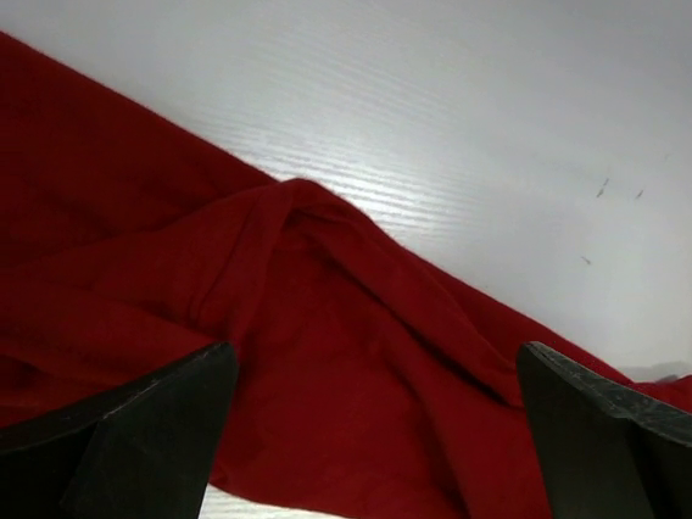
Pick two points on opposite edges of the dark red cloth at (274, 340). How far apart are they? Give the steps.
Real size ≈ 15.1 cm
Edge pixels: (227, 490), (322, 188)
Size in the image = √((322 − 227)² + (490 − 188)²) = 317 px
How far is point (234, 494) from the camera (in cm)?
23.0
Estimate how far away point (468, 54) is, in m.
0.283
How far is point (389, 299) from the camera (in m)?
0.244
